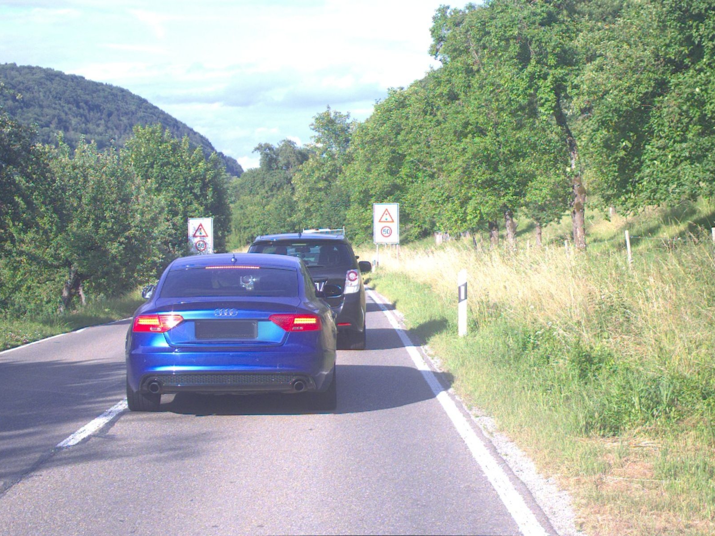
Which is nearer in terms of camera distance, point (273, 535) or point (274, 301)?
point (273, 535)

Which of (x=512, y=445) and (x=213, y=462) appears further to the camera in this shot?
(x=512, y=445)

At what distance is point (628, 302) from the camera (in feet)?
62.8

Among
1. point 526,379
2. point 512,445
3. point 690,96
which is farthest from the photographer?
point 690,96

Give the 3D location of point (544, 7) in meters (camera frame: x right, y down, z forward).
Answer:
(4.39, -6.09, 35.97)

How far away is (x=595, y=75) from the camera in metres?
35.2

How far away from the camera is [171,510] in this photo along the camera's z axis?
8576 mm

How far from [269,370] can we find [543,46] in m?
27.1

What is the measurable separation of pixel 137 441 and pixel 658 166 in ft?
70.2

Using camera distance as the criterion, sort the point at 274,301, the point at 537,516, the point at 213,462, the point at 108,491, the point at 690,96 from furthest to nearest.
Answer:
the point at 690,96 → the point at 274,301 → the point at 213,462 → the point at 108,491 → the point at 537,516

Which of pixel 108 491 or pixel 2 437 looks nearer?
pixel 108 491

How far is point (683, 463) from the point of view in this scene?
9.62m

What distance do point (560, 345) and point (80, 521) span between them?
902 centimetres

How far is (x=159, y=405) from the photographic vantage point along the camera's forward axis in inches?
516

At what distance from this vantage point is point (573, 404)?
12736 mm

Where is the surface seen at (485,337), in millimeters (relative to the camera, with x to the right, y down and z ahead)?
(1787, 965, 21432)

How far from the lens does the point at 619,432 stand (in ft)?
37.6

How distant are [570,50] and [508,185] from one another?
15.0 meters

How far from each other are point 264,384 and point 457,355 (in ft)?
23.4

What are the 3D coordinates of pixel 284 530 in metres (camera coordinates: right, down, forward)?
(-0.38, 1.37, 8.07)

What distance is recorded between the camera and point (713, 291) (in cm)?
1783

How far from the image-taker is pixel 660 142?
31.6 m

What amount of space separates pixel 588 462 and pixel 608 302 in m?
9.88
